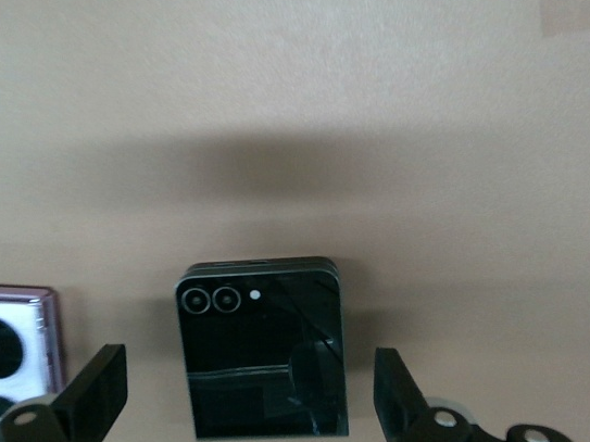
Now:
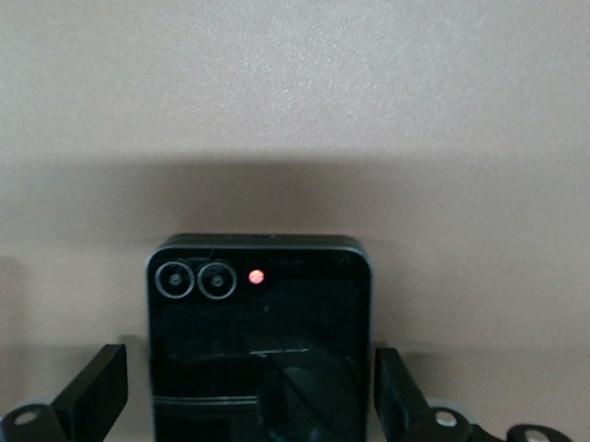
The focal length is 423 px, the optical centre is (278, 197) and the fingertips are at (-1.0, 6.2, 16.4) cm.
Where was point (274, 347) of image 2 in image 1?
[273, 340]
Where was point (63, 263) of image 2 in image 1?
[112, 288]
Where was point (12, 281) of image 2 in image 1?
[76, 303]
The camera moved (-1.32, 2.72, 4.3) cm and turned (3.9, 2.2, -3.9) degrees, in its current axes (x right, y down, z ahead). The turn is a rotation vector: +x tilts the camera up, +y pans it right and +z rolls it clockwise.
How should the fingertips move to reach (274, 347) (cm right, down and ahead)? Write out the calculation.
In image 1: (273, 340)
Lens distortion: small
Corrected for the turn = (273, 340) rotated by (-3.9, -2.2, 3.9) degrees = (245, 372)
Parallax in x = 245 - 274 = -29 px
Pixels from centre = 245 - 278 = -33 px
Depth = (focal length * move right - pixels from centre * move ahead) / parallax = (423 * (-1.32) - (-33) * 4.3) / (-29) = (-558.36 - (-141.9)) / (-29) = -416.46 / (-29) = 14.4 cm
Right of the camera = (x - centre x) * depth / focal length = (274 - 278) * 14.4 / 423 = -0.1 cm
Down from the camera = (y - centre y) * depth / focal length = (347 - 197) * 14.4 / 423 = 5.1 cm
Offset = (right, down, depth) - fingertips = (-0.1, 5.1, 14.4) - (-1.0, 6.2, 16.4) = (0.9, -1.1, -2.0) cm
Between the fingers? maybe
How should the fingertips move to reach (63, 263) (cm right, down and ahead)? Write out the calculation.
In image 1: (112, 288)
Lens distortion: small
Corrected for the turn = (112, 288) rotated by (-3.9, -2.2, 3.9) degrees = (83, 308)
Parallax in y = 308 - 263 = 45 px
Pixels from centre = 308 - 197 = 111 px
Depth = (focal length * move down - pixels from centre * move ahead) / parallax = (423 * 2.72 - 111 * 4.3) / 45 = (1150.56 - 477.3) / 45 = 673.26 / 45 = 15.0 cm
Right of the camera = (x - centre x) * depth / focal length = (63 - 278) * 15.0 / 423 = -7.6 cm
Down from the camera = (y - centre y) * depth / focal length = (263 - 197) * 15.0 / 423 = 2.3 cm
Offset = (right, down, depth) - fingertips = (-7.6, 2.3, 15.0) - (-1.0, 6.2, 16.4) = (-6.6, -3.9, -1.4) cm
Between the fingers? no
